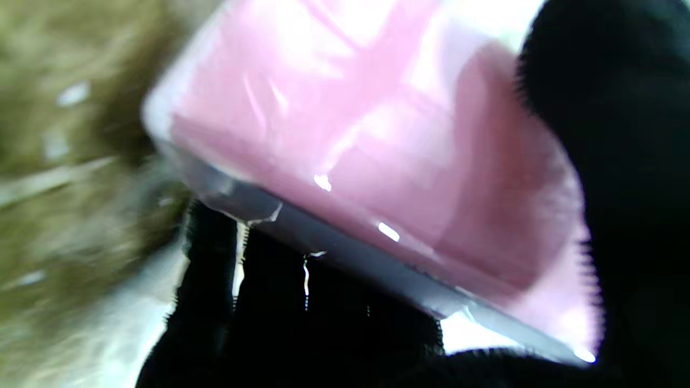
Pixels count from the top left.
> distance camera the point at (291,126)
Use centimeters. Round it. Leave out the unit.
8
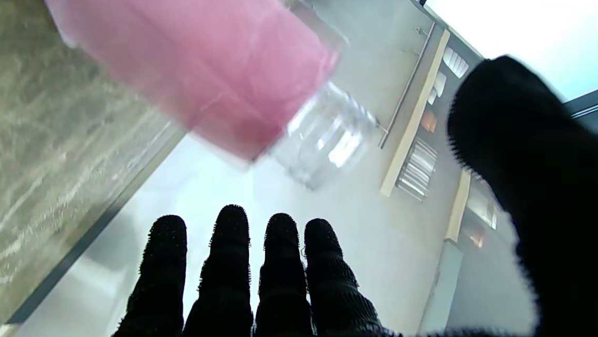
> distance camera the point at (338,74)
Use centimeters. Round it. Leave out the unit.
74
